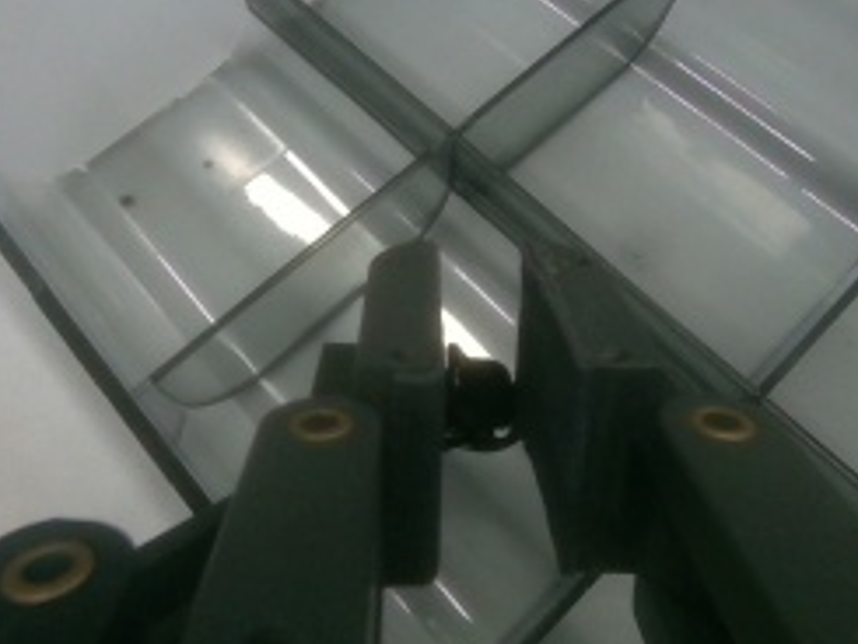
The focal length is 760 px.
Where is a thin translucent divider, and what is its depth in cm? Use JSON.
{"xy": [313, 288], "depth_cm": 12.4}
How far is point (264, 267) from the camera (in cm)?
14.4
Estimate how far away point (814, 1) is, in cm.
16.1
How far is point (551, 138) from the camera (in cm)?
14.9
